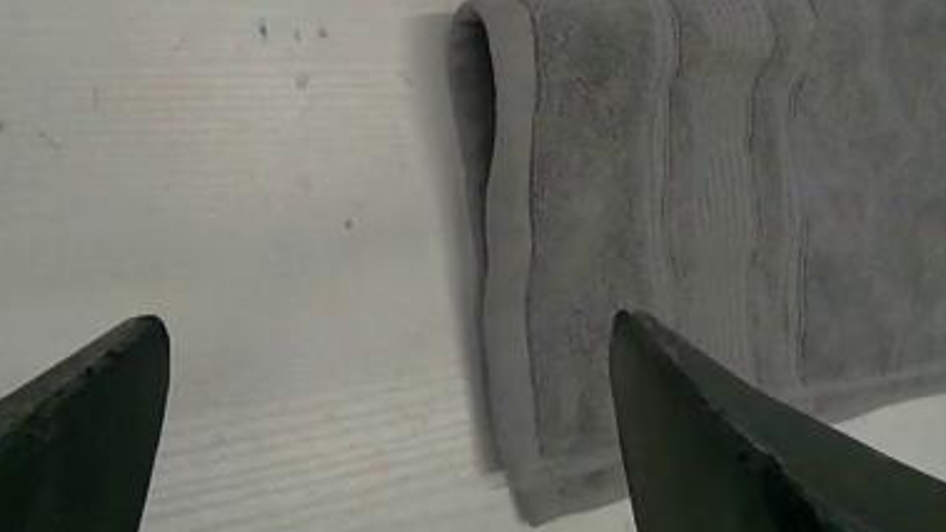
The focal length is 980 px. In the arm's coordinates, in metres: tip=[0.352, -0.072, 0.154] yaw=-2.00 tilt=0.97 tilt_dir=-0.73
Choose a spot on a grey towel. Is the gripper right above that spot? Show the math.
Grey towel: pixel (887, 181)
Where the gripper would land: (210, 277)
Error right in the picture ≈ 0.275 m
Error up in the picture ≈ 0.033 m
Picture right, in the arm's axes = (cos(yaw), sin(yaw)) = (cos(-2.00), sin(-2.00)) = (-0.416, -0.909)
Picture up, in the arm's axes = (-sin(yaw), cos(yaw)) = (0.909, -0.416)
Move = error right × picture right + error up × picture up = 0.275 × (-0.416, -0.909) + 0.033 × (0.909, -0.416) = (-0.084, -0.264) m
Target = tip + move = (0.352, -0.072) + (-0.084, -0.264) = (0.268, -0.336) m
Distance to move = √((-0.084)² + (-0.264)²) = 0.277 m
Lined up (within 0.02 m)? 0.277 ≥ 0.02, so no
